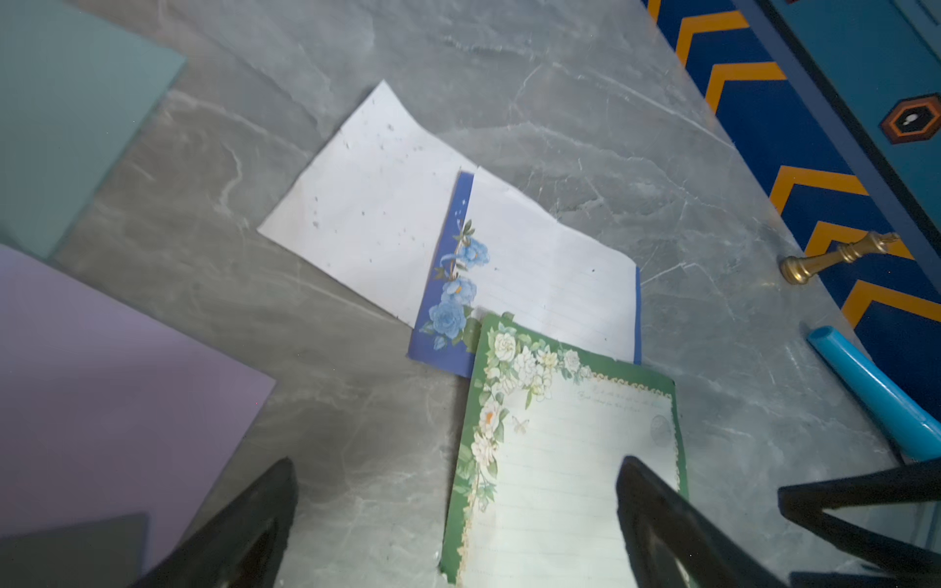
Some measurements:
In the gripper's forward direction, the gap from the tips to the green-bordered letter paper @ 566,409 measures 9.0 centimetres.
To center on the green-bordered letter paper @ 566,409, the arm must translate right.
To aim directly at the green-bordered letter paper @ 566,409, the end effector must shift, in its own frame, down.
